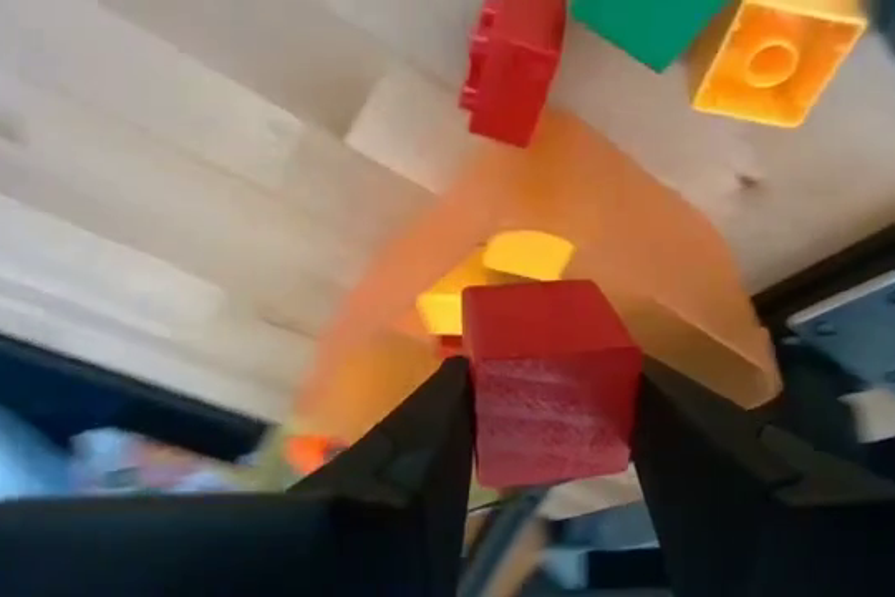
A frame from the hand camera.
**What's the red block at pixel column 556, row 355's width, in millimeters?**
29mm

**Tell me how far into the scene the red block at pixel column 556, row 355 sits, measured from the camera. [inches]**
3.6in

